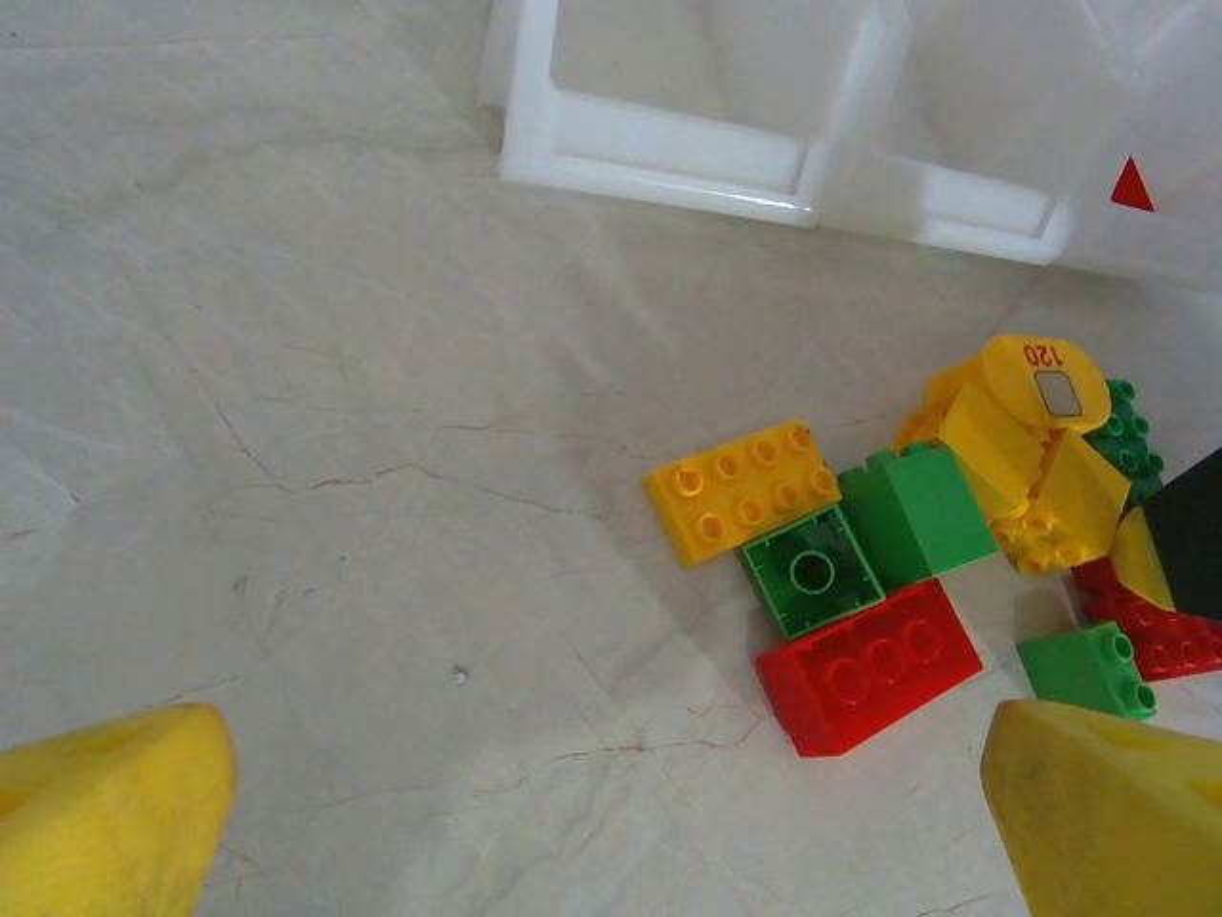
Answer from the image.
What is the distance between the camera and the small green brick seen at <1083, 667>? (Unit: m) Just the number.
0.247
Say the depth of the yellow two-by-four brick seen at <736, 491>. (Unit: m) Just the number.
0.238
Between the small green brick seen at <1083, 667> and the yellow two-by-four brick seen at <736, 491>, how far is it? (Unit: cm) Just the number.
13.2
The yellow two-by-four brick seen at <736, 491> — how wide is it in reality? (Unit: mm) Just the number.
31
